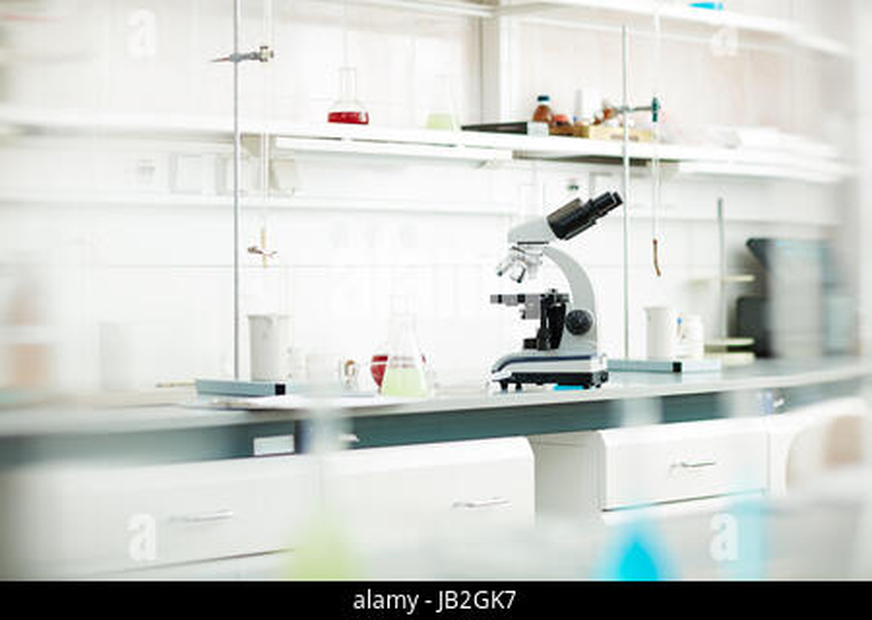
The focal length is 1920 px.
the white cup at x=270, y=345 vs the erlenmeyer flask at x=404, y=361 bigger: The erlenmeyer flask
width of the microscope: 0.2 m
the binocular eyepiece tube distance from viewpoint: 3.7 m
